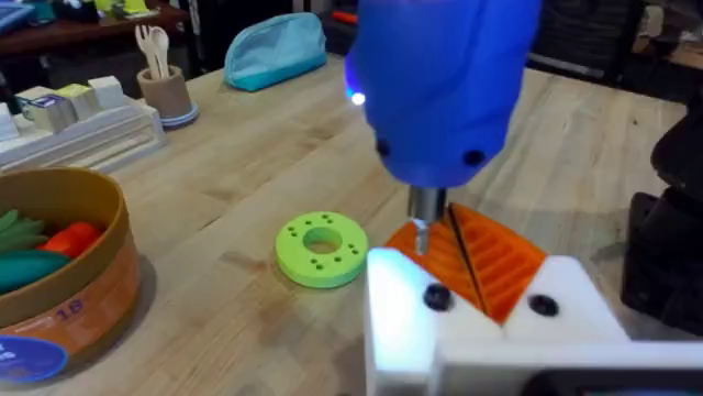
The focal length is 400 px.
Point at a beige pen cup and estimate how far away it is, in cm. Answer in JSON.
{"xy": [165, 94], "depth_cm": 54.4}
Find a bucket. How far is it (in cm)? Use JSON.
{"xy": [76, 287], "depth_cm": 24.8}
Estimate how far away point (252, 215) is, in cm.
43.4
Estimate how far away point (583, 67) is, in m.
1.453
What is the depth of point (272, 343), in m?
0.315
